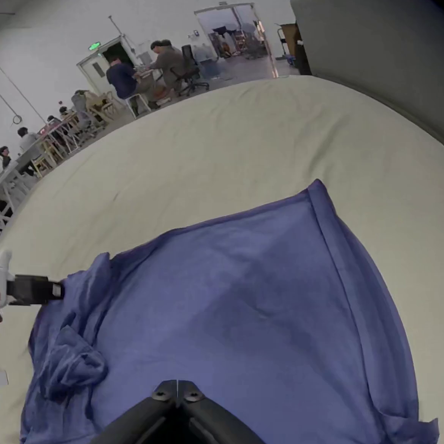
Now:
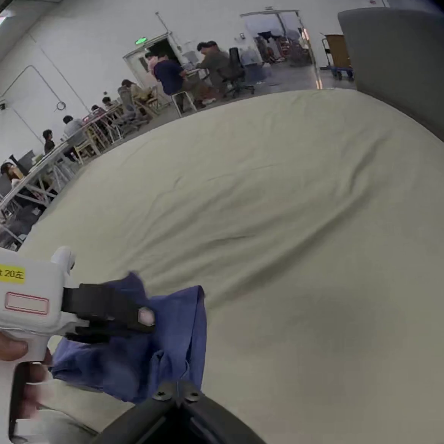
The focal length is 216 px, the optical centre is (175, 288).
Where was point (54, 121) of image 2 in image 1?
[10, 136]
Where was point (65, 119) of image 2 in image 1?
[20, 132]
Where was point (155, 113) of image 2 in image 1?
[110, 119]
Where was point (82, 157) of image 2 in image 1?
[40, 170]
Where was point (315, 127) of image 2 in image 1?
[267, 117]
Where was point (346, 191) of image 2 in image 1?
[303, 189]
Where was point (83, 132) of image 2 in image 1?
[37, 146]
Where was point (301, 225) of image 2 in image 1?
[248, 241]
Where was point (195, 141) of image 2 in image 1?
[138, 148]
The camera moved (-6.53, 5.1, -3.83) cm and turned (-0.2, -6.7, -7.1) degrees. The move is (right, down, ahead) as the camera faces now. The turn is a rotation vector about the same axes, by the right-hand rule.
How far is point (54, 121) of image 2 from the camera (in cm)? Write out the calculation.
In image 1: (10, 136)
Lens distortion: too large to triangulate
Estimated depth ≈ 531.3 cm
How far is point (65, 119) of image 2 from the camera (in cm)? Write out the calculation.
In image 1: (20, 132)
Lens distortion: too large to triangulate
Estimated depth ≈ 345.0 cm
